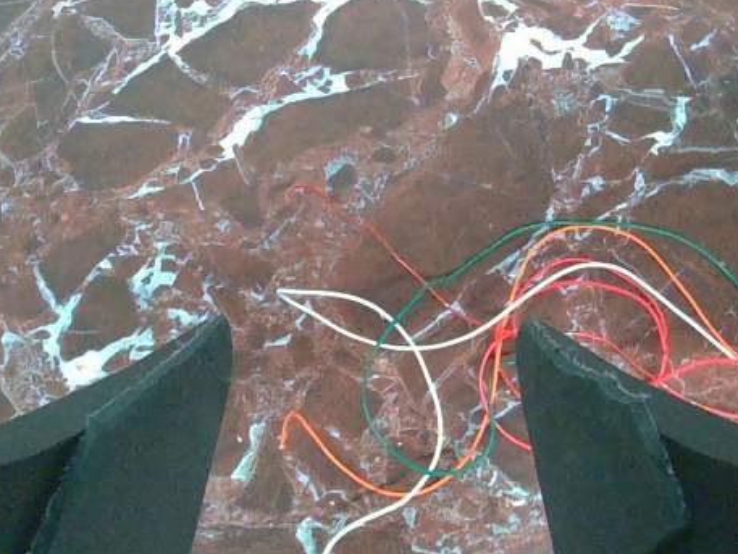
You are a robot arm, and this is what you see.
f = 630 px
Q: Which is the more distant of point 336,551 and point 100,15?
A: point 100,15
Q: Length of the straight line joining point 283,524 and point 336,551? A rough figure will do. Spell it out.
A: three centimetres
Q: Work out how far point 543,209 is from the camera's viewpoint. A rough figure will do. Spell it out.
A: thirty-three centimetres
